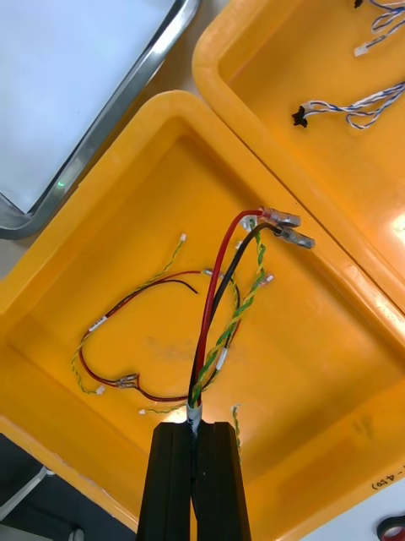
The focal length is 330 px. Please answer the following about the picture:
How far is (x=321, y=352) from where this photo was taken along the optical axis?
315 mm

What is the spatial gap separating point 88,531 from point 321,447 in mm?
1525

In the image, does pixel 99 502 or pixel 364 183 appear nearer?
pixel 364 183

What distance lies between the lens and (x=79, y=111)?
264 mm

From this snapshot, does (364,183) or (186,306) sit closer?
(364,183)

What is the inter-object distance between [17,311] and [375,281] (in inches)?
11.28

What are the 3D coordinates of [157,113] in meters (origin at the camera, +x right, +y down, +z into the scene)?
(-0.023, -0.096, 0.203)

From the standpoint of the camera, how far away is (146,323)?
1.040 feet

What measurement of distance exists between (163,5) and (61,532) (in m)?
1.833

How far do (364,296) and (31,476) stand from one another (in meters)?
1.531

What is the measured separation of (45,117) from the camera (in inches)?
10.52

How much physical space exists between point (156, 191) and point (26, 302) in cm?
15.0

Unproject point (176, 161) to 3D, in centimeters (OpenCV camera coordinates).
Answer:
(-1.5, -8.9, 27.3)

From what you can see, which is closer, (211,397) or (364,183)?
(364,183)

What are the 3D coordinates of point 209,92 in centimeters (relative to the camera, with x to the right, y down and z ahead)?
(0.9, -10.6, 19.8)

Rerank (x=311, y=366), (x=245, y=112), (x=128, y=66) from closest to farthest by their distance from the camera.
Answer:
(x=245, y=112) → (x=128, y=66) → (x=311, y=366)

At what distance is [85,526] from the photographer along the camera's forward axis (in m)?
1.386

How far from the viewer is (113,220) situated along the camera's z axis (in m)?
0.290

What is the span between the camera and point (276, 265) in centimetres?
29.3

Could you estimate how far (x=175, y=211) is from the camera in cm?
28.5

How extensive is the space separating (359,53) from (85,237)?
0.837 feet

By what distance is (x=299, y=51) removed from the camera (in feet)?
0.800

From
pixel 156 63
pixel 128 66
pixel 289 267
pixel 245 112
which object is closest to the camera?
pixel 245 112
